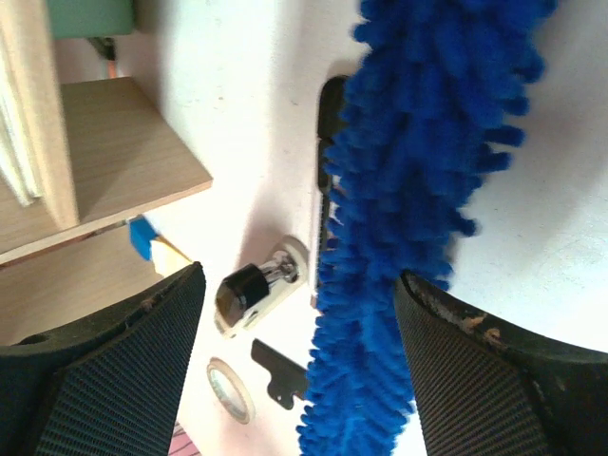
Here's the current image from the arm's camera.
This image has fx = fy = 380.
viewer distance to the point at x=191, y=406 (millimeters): 692
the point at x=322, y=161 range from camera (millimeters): 213
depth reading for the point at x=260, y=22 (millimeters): 223
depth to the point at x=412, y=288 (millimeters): 128
